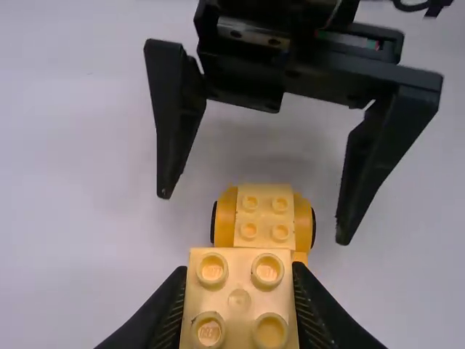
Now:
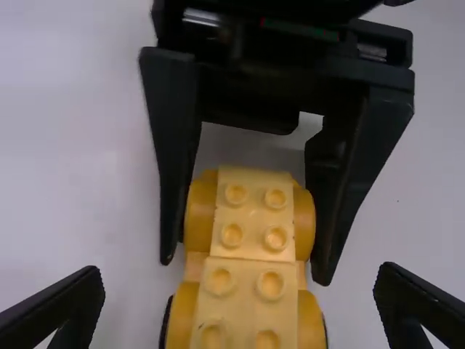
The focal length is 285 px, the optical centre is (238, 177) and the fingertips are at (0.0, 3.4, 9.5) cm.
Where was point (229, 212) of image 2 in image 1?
[246, 215]
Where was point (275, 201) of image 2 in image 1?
[280, 206]
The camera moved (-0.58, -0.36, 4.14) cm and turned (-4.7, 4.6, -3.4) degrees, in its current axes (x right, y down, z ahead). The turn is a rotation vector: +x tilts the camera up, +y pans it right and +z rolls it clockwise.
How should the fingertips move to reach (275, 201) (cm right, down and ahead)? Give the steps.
Same point in image 1: (280, 206)
Lens distortion: small
Without the rotation = (280, 206) rotated by (4.7, -4.6, 3.4) degrees = (256, 184)
Parallax in x = 256 - 275 = -19 px
Pixels from centre = 256 - 238 = 18 px
Depth = (focal length · move right - pixels from centre · move ahead) / parallax = (285 · (-0.58) - 18 · 4.14) / (-19) = (-165.3 - 74.52) / (-19) = -239.82 / (-19) = 12.6 cm
Right of the camera = (x - centre x) · depth / focal length = (275 - 238) · 12.6 / 285 = 1.6 cm
Down from the camera = (y - centre y) · depth / focal length = (201 - 177) · 12.6 / 285 = 1.1 cm
Offset = (right, down, depth) - fingertips = (1.6, 1.1, 12.6) - (0.0, 3.4, 9.5) = (1.6, -2.3, 3.1) cm
Between the fingers? no
